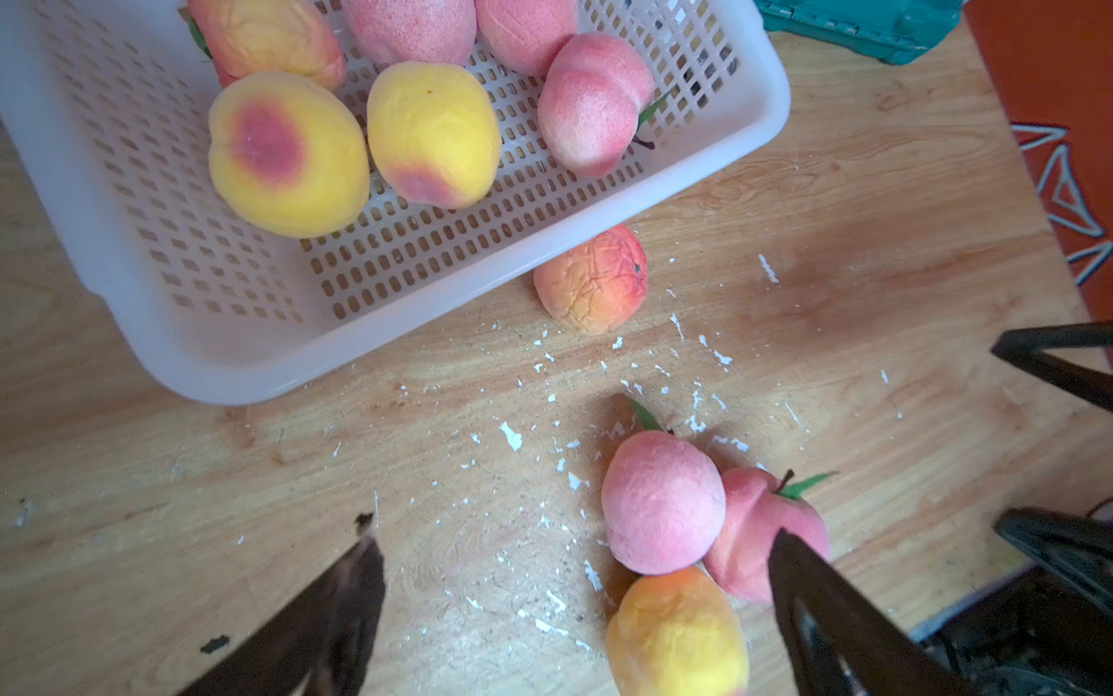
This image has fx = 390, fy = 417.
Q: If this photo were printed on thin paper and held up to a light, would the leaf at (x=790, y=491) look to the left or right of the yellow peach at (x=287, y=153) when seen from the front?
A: Right.
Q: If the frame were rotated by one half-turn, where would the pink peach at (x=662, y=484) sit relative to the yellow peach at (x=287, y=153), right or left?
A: Left.
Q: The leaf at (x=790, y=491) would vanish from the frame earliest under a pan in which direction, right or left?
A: Left.
